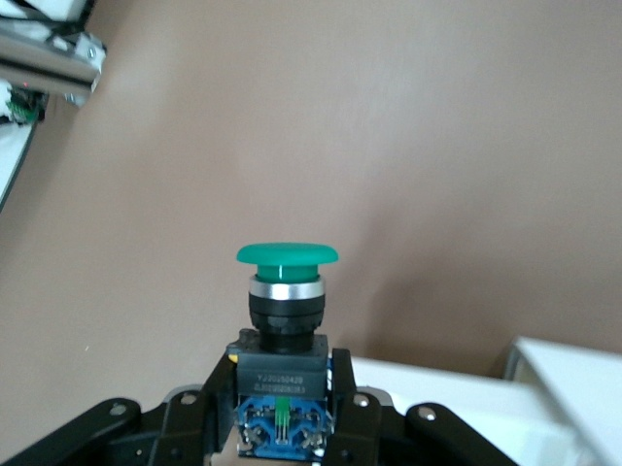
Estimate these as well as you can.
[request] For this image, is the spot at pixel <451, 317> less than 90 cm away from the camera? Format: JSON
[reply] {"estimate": true}
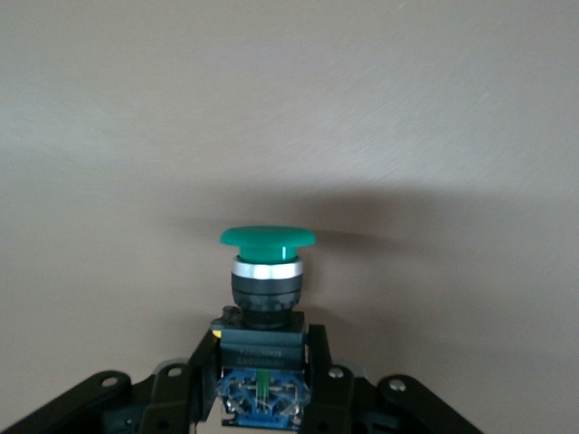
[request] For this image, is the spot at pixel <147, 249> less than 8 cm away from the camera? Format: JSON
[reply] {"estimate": false}
